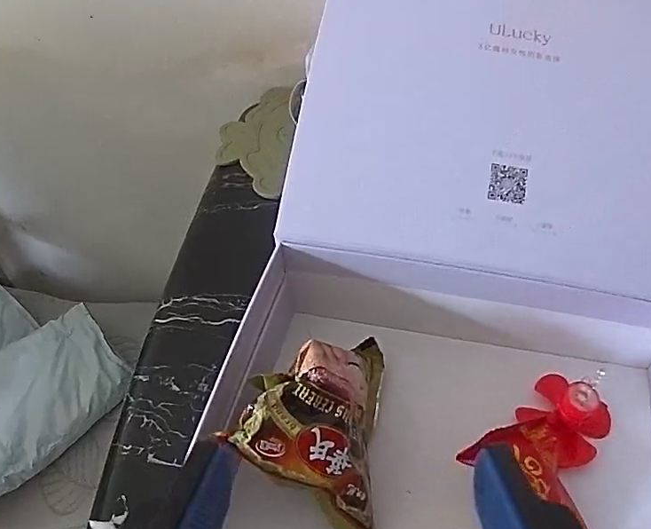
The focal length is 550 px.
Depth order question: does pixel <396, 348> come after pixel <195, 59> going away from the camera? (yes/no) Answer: No.
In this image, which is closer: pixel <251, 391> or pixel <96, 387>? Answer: pixel <251, 391>
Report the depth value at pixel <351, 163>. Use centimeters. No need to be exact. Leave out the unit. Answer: 28
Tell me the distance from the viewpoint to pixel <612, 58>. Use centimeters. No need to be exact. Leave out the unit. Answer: 26
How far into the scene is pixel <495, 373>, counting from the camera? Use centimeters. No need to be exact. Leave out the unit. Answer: 28
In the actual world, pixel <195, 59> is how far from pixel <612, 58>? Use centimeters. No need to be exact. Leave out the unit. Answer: 38
